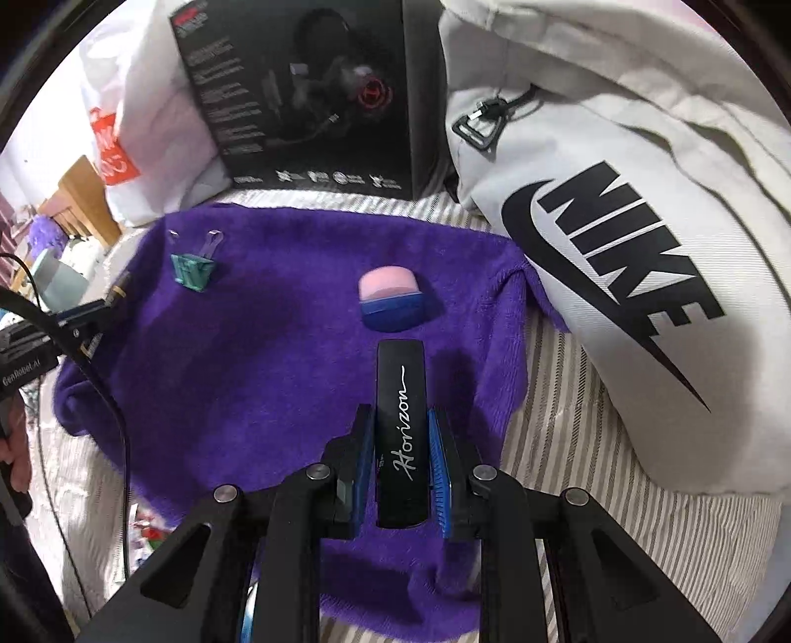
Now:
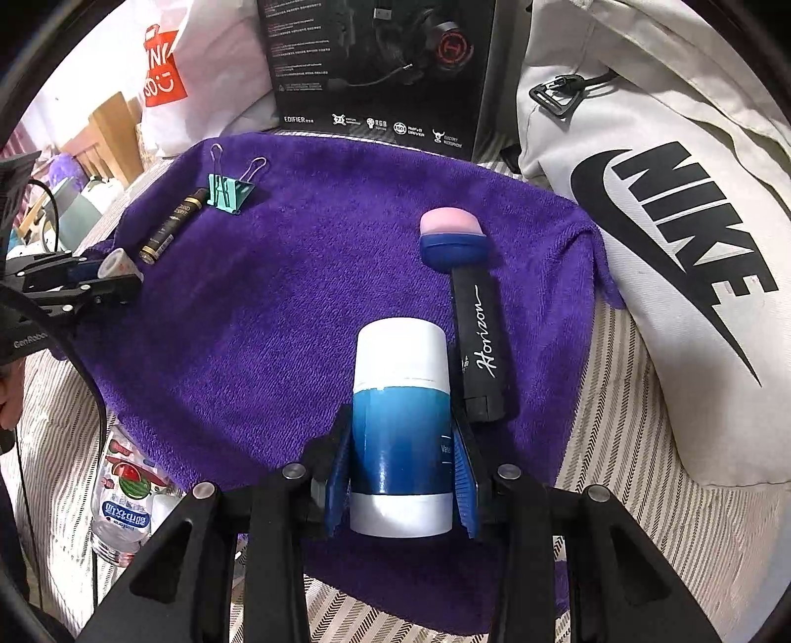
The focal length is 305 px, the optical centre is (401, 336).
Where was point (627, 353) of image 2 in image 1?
[577, 379]
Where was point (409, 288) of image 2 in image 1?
[358, 352]
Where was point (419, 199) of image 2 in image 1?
[361, 259]
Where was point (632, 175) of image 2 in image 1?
[557, 207]
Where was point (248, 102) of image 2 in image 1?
[199, 169]
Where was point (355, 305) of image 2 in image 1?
[313, 374]
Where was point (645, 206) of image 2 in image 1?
[574, 240]
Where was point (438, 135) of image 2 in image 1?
[376, 179]
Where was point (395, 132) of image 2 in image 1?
[336, 182]
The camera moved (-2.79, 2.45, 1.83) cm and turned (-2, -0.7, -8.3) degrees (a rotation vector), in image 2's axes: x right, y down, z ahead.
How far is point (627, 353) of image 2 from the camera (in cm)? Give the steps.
Same point in image 1: (577, 379)
Lens distortion: too large to triangulate
Depth by eye ≈ 14.4 cm
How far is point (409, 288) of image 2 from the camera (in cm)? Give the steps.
Same point in image 1: (358, 352)
Lens distortion: small
Corrected for the turn = (358, 352) rotated by (2, 0.7, 8.3) degrees = (361, 335)
Shift in x = 361 - 409 = -48 px
Pixels from centre = 361 - 401 = -40 px
Depth = (focal length × move right - pixels from centre × move ahead) / shift = (305 × (-2.79) - (-40) × 1.83) / (-48) = (-850.95 - (-73.2)) / (-48) = -777.75 / (-48) = 16.2 cm
